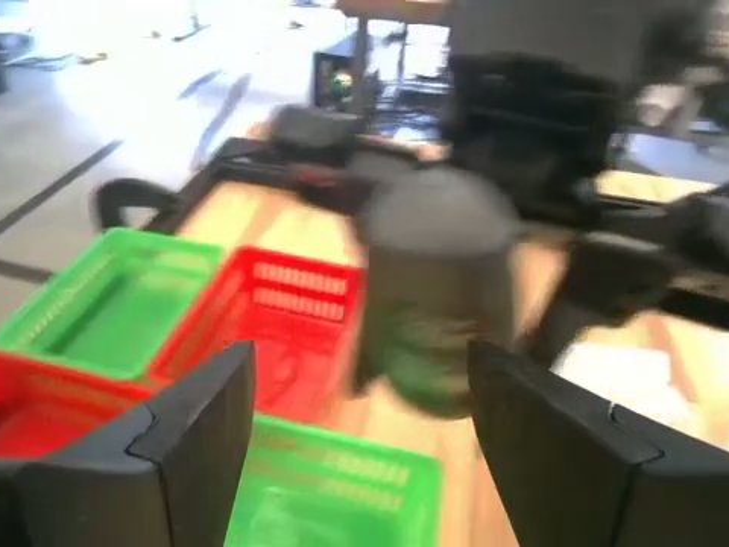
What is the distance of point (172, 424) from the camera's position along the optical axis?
0.064 metres

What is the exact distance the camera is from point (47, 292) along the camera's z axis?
0.353 m

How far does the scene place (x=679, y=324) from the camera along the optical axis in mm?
464

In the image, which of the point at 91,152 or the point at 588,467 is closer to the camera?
the point at 588,467

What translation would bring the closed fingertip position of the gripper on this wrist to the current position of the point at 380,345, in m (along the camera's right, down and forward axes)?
(0.003, 0.001, 0.033)

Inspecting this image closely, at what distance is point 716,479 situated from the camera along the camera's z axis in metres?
0.050

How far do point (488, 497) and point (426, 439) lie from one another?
5.3 cm

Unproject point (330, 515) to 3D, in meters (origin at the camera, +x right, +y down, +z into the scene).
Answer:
(-0.021, 0.148, 0.297)

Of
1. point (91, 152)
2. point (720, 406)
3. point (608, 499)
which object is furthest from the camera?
point (91, 152)

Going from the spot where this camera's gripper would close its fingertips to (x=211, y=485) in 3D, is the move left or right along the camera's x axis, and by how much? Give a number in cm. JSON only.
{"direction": "left", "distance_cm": 2.4}

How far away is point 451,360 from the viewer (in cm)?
13.3

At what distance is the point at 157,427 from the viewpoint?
6.3 cm

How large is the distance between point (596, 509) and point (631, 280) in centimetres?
9.9

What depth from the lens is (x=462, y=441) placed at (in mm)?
351

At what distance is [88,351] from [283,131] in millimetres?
296

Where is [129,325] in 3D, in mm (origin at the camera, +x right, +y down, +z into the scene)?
(-200, 45, 402)

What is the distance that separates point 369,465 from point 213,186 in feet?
1.402

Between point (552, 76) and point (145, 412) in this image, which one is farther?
point (552, 76)

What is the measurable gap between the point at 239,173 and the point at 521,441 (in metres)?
0.575

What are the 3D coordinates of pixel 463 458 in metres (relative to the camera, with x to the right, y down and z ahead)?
(0.067, 0.126, 0.341)

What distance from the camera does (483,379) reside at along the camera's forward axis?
0.098 meters

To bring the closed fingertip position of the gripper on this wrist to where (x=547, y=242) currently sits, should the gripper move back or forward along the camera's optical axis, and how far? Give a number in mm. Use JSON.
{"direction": "forward", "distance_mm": 69}

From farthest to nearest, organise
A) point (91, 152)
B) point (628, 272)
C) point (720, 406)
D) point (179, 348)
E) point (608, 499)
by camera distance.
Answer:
point (91, 152) → point (720, 406) → point (179, 348) → point (628, 272) → point (608, 499)

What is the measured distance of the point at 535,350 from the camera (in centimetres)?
15.7

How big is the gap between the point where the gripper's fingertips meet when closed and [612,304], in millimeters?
90

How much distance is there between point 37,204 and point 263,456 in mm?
2267

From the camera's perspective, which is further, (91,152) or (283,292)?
(91,152)
